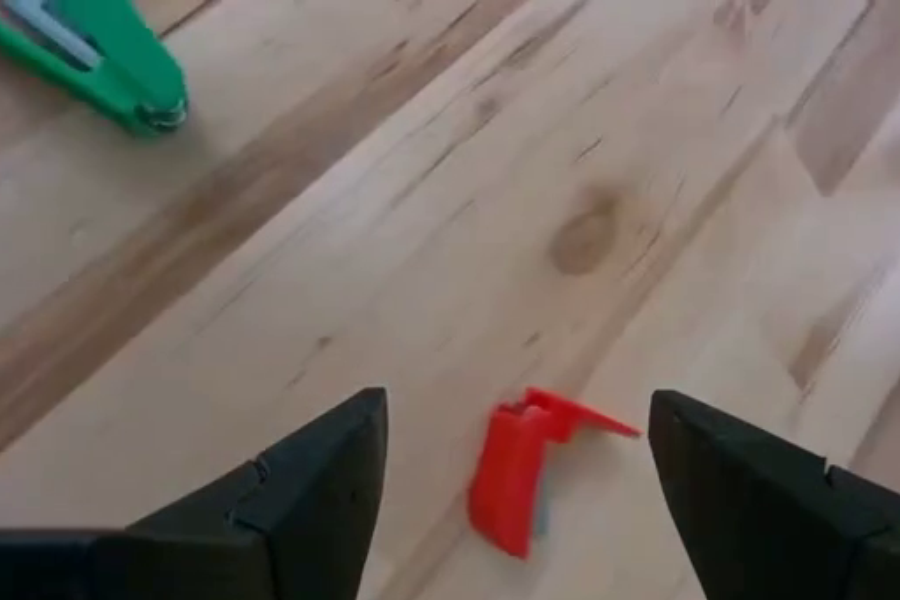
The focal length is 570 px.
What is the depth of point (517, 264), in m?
0.168
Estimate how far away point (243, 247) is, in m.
0.135
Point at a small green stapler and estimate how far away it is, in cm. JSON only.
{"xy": [85, 43], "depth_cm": 10.9}
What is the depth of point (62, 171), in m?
0.119
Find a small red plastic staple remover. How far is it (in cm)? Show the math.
Pixel: (538, 421)
Opposite edges: (472, 524), (581, 406)
Apparent span = sqrt((581 - 472)**2 + (524 - 406)**2) = 161 px
Actual span ~ 4.5 cm
Depth = focal length * actual span / apparent span = 570 * 4.5 / 161 = 15.9 cm
